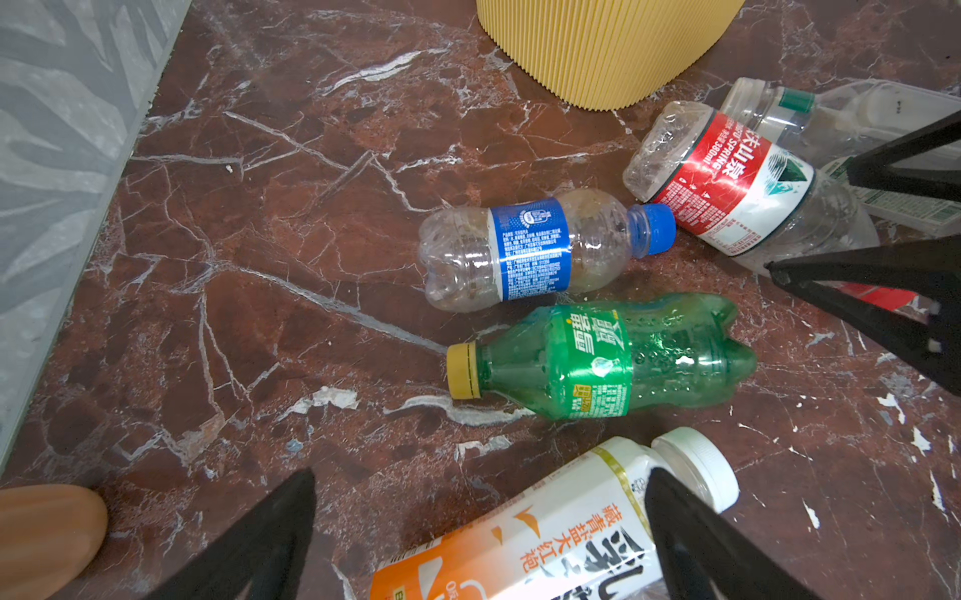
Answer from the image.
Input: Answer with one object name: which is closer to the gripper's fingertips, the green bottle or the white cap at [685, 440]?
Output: the green bottle
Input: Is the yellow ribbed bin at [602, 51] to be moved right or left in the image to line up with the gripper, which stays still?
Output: left
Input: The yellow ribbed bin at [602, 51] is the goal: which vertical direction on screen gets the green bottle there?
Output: up
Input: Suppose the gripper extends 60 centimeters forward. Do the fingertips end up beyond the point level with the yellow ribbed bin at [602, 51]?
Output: yes
